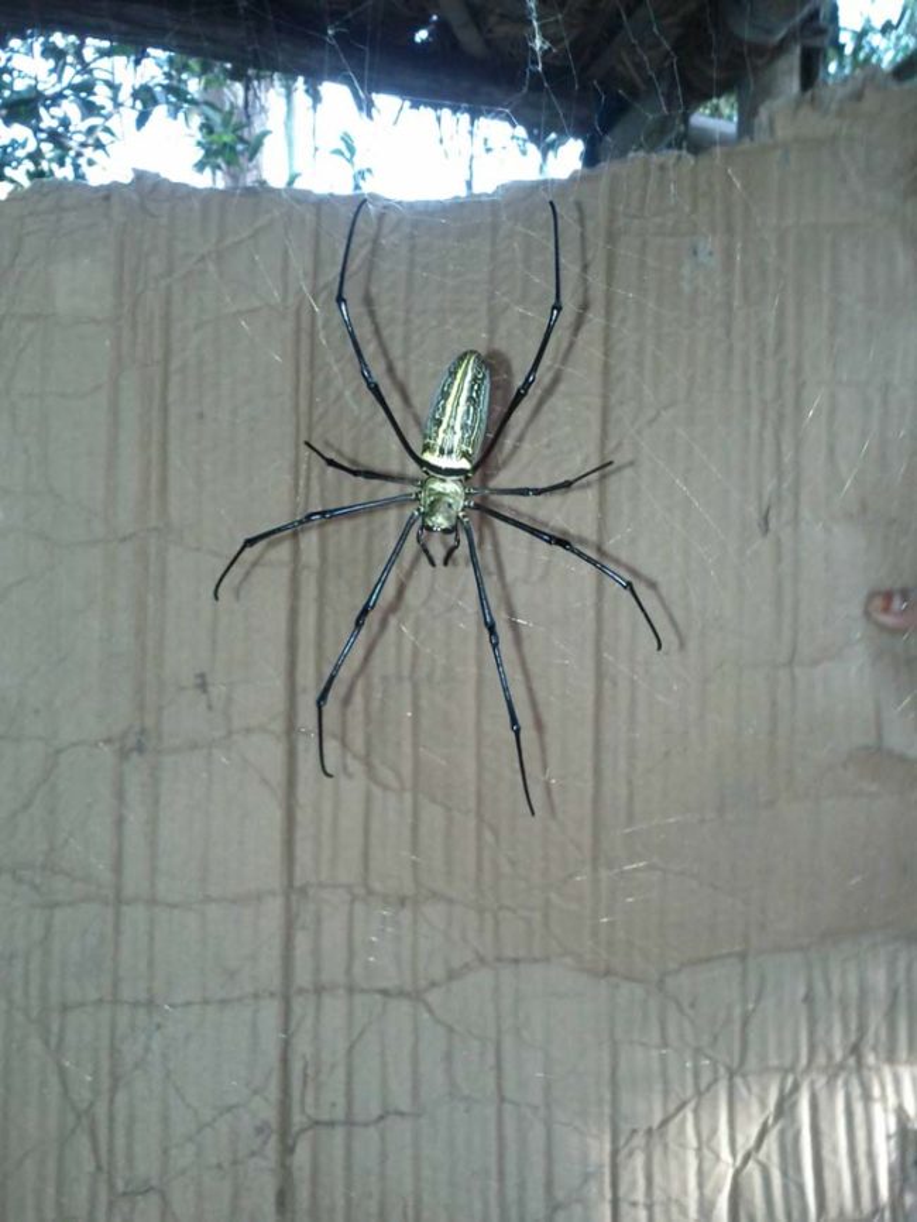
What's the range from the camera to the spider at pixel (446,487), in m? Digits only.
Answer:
0.295
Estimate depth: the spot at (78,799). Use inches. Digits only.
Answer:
11.5
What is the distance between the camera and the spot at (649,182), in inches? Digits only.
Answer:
11.5
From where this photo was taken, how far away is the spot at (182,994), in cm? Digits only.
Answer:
29.2
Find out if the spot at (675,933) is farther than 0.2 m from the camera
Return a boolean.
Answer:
True
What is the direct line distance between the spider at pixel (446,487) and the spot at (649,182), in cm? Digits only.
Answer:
9.1
